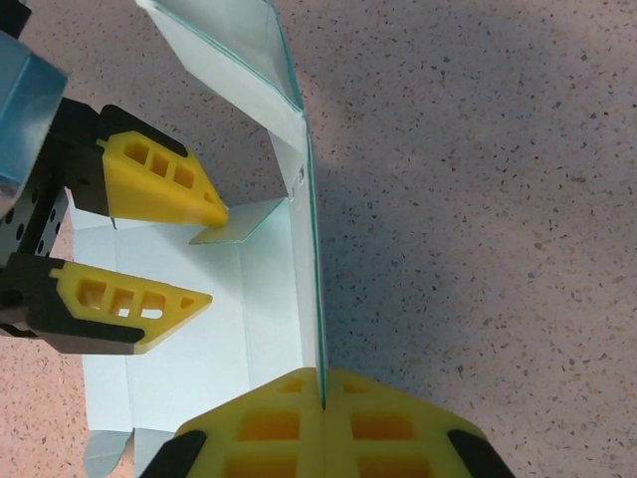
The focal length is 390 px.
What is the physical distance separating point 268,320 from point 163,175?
10.9 cm

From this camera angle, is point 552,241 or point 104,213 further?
point 552,241

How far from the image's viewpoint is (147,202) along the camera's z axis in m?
0.185

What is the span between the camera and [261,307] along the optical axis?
0.807 feet

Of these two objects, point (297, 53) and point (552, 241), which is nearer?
point (552, 241)

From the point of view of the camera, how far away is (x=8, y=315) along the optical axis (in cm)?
13.0

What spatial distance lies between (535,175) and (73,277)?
24.0cm

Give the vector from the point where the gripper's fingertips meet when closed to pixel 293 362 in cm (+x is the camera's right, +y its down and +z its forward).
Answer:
(-1.8, 3.9, 14.5)

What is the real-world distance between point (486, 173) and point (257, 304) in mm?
162

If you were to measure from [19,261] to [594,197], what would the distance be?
275 millimetres

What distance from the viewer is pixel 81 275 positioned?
141 millimetres

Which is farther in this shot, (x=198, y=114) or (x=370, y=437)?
(x=198, y=114)

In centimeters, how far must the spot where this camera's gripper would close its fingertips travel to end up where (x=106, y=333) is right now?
9.4

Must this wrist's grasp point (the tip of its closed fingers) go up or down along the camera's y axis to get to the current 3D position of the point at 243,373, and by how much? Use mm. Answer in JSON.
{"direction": "down", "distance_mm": 48}

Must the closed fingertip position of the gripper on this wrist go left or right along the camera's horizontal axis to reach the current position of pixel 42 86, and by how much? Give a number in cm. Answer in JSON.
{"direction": "left", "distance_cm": 7.5}

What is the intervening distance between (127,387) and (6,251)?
165 millimetres

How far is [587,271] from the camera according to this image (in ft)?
0.709

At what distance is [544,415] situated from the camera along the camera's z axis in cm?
21.3

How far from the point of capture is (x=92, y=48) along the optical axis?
1.064 feet

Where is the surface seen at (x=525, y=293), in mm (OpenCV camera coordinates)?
(118, 29, 223)

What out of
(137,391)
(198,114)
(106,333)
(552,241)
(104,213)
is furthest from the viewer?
(198,114)

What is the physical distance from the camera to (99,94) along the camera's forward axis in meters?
0.317

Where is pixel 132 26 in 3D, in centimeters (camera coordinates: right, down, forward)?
(-15.3, -17.7, 31.6)

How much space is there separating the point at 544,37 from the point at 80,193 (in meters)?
0.276

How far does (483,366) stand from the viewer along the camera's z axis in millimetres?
224

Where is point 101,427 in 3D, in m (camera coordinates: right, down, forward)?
(-0.157, 0.132, 0.276)

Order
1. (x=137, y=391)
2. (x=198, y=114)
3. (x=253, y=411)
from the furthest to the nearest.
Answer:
(x=198, y=114) → (x=137, y=391) → (x=253, y=411)
